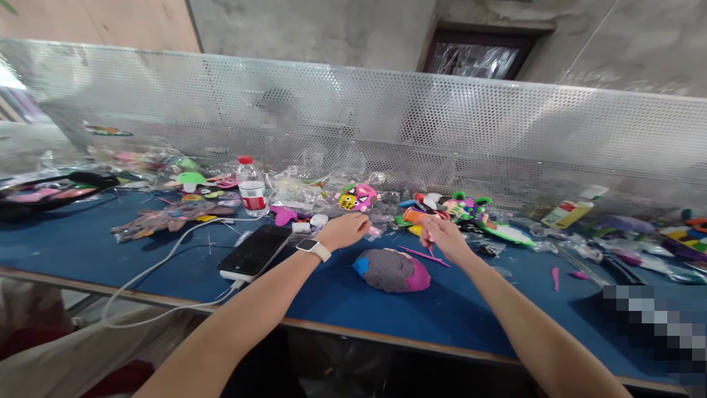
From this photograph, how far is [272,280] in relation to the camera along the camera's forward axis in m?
0.32

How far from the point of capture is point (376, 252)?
40.9cm

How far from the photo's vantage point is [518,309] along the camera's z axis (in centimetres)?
31.1

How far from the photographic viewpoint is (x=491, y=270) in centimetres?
35.6

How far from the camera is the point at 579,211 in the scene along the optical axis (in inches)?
27.33

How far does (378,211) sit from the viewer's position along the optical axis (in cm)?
66.7

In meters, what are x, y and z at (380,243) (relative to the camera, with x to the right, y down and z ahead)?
(0.074, 0.162, 0.534)

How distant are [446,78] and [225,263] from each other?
2.636ft

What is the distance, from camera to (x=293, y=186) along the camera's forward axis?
0.63 meters

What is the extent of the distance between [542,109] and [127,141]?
4.655ft

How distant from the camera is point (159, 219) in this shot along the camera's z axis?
49.9 cm

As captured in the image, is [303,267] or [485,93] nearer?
[303,267]

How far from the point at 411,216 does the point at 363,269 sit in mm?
268

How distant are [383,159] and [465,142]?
0.28m

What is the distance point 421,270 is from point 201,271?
0.45 m

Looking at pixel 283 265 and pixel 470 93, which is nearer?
pixel 283 265

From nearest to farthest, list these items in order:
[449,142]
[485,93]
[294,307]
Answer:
[294,307] < [485,93] < [449,142]

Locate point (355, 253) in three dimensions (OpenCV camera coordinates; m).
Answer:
(0.005, 0.176, 0.471)

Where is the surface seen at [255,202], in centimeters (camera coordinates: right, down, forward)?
(-28.0, 1.4, 54.9)

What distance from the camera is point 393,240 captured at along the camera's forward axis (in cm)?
54.7

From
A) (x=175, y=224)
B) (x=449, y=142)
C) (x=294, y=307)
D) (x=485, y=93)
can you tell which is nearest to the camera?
(x=294, y=307)

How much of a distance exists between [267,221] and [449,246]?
0.48 m
